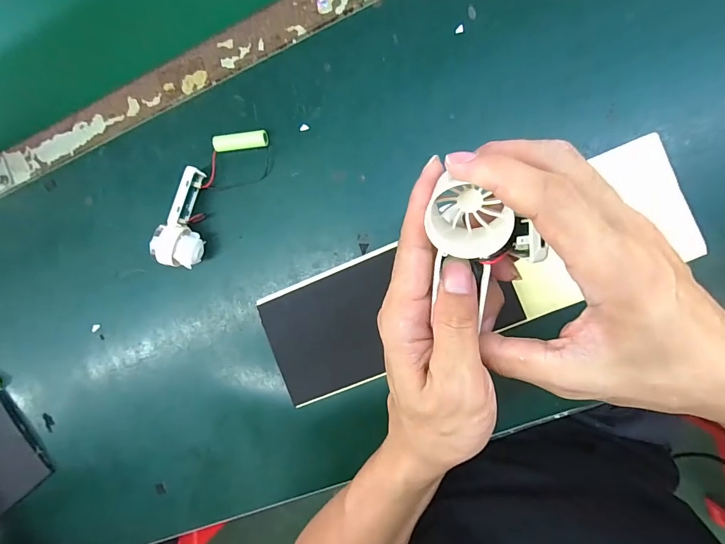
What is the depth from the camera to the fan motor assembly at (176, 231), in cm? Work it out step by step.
Edges: (206, 174), (163, 265)
Physical span across the line of sight ≈ 9.4 cm
Span in pixels = √((206 - 163)² + (265 - 174)²) = 101 px
Focal length ≈ 400 px
Distance from the camera = focal length · physical span / span in pixels = 400 · 9.4 / 101 = 37.2 cm
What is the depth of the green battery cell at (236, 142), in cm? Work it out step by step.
Edges: (212, 145), (268, 138)
Physical span across the line of sight ≈ 5.3 cm
Span in pixels = √((268 - 212)² + (145 - 138)²) = 56 px
Distance from the camera = focal length · physical span / span in pixels = 400 · 5.3 / 56 = 37.9 cm
